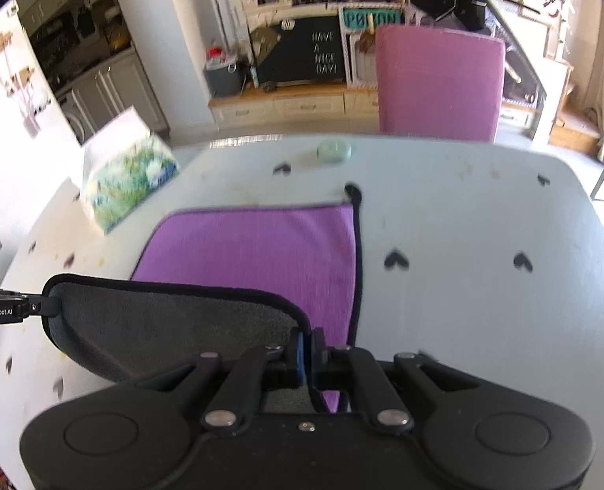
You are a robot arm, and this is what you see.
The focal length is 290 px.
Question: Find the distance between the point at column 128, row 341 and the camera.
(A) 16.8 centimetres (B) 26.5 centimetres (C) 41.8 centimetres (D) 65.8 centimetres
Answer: A

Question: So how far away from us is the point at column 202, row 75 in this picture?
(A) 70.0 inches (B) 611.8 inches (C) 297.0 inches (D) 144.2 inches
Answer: A

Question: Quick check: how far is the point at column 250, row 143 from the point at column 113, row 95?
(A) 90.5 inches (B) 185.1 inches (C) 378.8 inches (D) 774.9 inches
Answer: A

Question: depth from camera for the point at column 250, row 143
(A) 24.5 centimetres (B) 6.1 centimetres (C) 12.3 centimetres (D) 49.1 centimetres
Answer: D

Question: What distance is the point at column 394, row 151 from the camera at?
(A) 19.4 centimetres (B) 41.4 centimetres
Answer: B

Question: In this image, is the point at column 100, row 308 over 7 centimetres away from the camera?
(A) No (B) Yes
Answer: B

